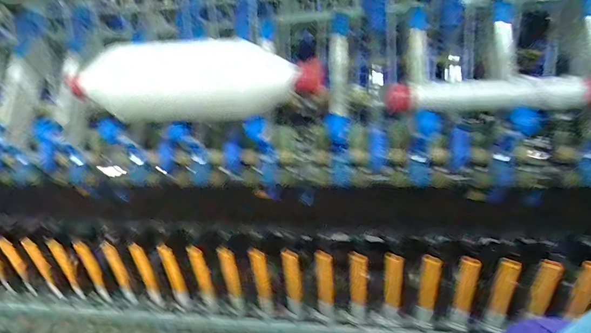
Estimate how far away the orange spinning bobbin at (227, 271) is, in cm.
76.7
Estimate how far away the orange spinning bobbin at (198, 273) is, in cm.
78.4
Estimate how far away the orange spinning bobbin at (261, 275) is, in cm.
75.9
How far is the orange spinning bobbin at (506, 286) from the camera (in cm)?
67.2
